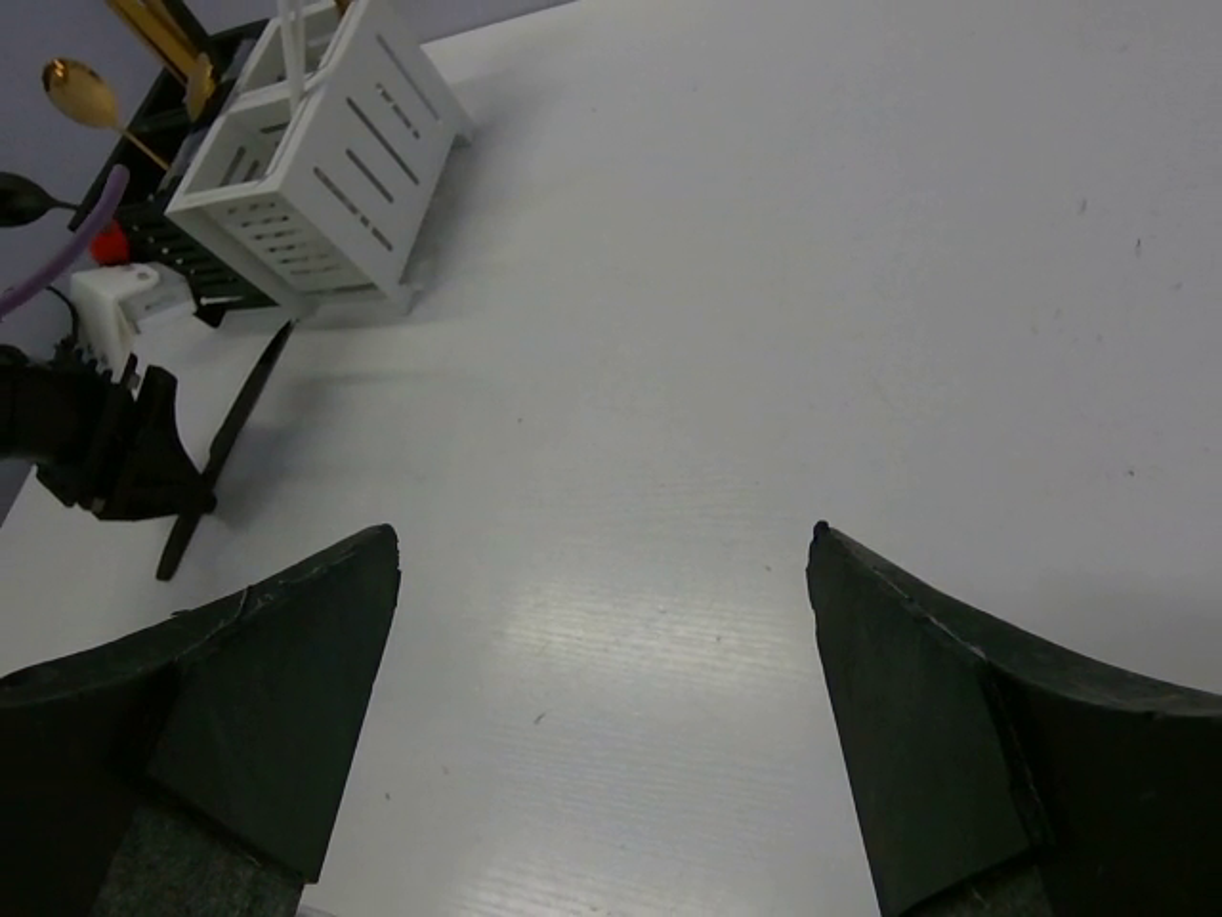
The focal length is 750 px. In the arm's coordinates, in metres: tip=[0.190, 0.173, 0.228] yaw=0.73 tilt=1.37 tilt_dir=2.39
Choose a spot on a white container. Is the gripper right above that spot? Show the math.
White container: at (308, 201)
Going straight down, the gripper lands at: (817, 713)
Offset right in the picture ≈ -0.257 m
Offset up in the picture ≈ 0.300 m
Picture right, in the arm's axes = (cos(yaw), sin(yaw)) = (cos(0.73), sin(0.73)) = (0.745, 0.667)
Picture up, in the arm's axes = (-sin(yaw), cos(yaw)) = (-0.667, 0.745)
Move = offset right · picture right + offset up · picture up = -0.257 · (0.745, 0.667) + 0.300 · (-0.667, 0.745) = (-0.392, 0.052) m
Target = tip + move = (0.190, 0.173) + (-0.392, 0.052) = (-0.202, 0.225) m
Length of the move = √((-0.392)² + 0.052²) = 0.395 m
Lined up (within 0.02 m)? 0.395 ≥ 0.02, so no
